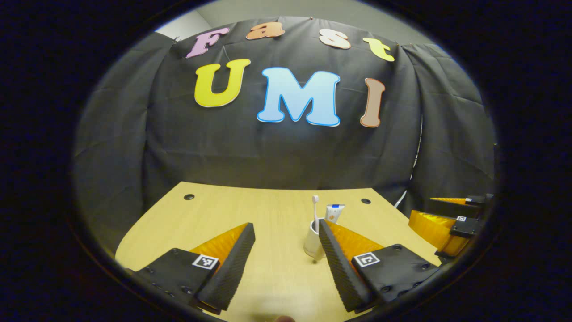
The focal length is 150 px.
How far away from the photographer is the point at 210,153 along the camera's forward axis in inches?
25.04

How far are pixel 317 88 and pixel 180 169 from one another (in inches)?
33.93

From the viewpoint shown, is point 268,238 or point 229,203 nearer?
point 268,238

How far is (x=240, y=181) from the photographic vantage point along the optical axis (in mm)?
701

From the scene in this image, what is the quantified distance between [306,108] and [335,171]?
1.266 feet

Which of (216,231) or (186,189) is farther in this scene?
(186,189)

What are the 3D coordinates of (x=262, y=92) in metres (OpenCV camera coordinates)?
(-0.103, -0.367, 0.552)

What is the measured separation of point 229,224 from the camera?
44.5 cm

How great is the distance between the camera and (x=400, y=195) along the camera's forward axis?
836 mm

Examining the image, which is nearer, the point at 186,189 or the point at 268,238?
the point at 268,238

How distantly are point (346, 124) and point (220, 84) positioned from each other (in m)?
0.650

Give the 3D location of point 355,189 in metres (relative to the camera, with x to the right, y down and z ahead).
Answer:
(0.427, 0.165, 0.781)

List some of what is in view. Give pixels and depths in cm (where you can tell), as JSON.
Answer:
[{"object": "toothbrush", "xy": [315, 210]}, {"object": "cup", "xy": [311, 241], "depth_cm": 33.1}, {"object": "toothpaste", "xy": [334, 211], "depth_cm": 30.2}]

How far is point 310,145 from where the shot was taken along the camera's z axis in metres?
0.660

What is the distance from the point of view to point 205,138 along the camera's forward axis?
0.607 metres

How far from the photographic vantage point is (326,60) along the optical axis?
0.498 m

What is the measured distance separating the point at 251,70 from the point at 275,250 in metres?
0.802

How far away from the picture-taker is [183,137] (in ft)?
1.939
